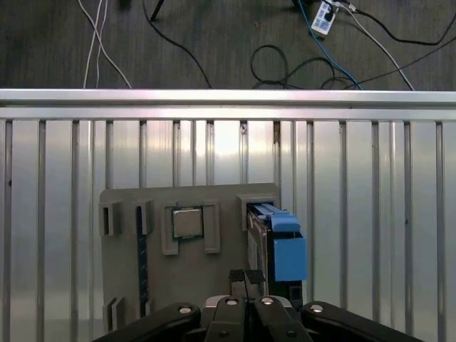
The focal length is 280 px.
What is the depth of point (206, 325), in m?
0.104
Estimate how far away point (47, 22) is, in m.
1.189
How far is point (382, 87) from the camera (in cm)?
120.9
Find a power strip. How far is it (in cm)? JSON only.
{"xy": [324, 16], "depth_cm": 118.0}
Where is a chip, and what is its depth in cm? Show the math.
Location: (187, 223)
Edges: (186, 208), (188, 238)
Size in the image = sqrt((188 - 186)**2 + (238 - 208)**2) = 30 px
Physical size ~ 3.4 cm
Depth = focal length * physical size / size in the image = 280 * 3.4 / 30 = 31.7 cm
